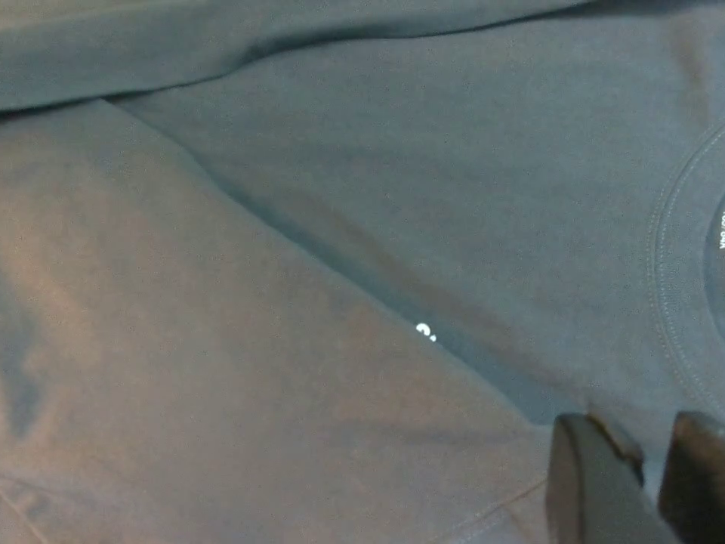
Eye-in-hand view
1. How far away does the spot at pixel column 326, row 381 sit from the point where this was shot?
approx. 31.1 cm
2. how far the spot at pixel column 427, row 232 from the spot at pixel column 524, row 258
approx. 4.8 cm
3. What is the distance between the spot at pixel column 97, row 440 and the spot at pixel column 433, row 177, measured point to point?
approx. 19.7 cm
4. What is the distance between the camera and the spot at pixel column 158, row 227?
approx. 33.6 cm
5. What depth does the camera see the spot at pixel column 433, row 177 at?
approx. 33.6 cm
